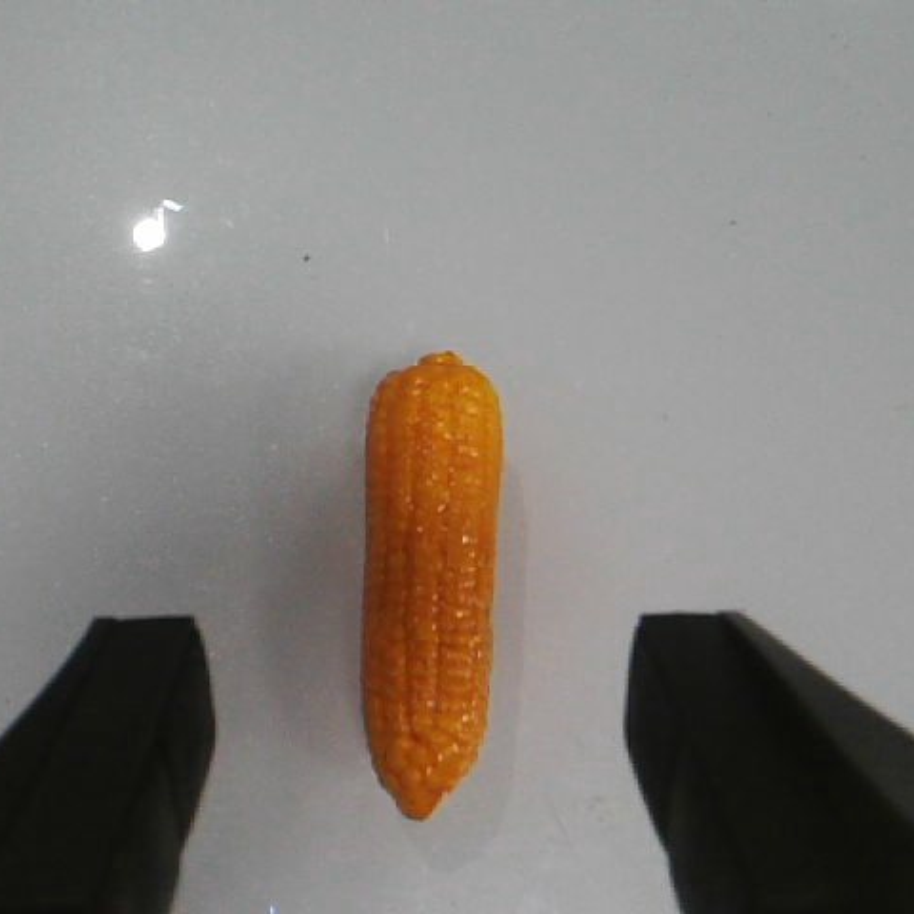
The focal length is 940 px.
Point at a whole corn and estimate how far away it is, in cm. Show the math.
Pixel: (433, 419)
Opposite edges: (427, 816), (435, 355)
Size in pixels = √((435 − 427)² + (816 − 355)²) = 461 px
Actual size ≈ 13.8 cm
Depth = focal length × actual size ÷ size in pixels = 940 × 13.8 ÷ 461 = 28.1 cm
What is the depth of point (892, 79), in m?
0.38
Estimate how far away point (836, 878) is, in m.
0.07
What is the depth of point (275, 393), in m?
0.33
